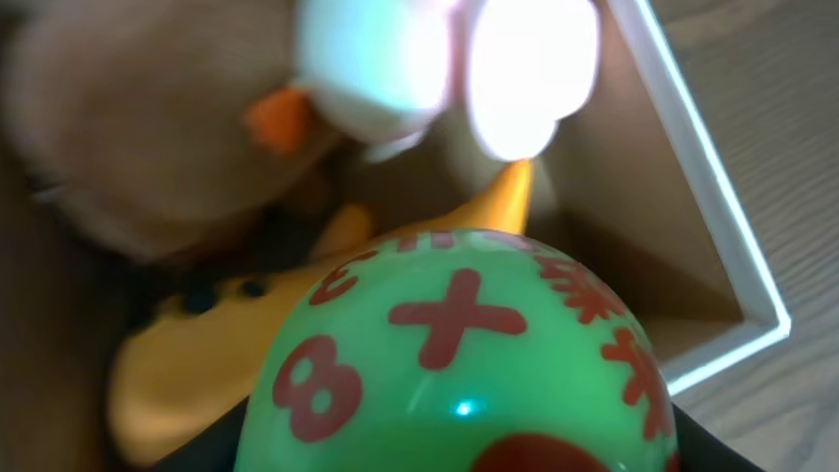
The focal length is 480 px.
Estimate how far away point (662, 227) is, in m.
0.16
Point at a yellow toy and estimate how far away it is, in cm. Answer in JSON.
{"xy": [188, 364], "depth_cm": 13.0}
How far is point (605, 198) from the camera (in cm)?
18.5
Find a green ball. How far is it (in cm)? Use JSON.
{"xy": [461, 361], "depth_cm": 5.7}
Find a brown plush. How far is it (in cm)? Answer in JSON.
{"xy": [151, 53], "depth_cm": 13.0}
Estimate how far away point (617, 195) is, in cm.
17.7
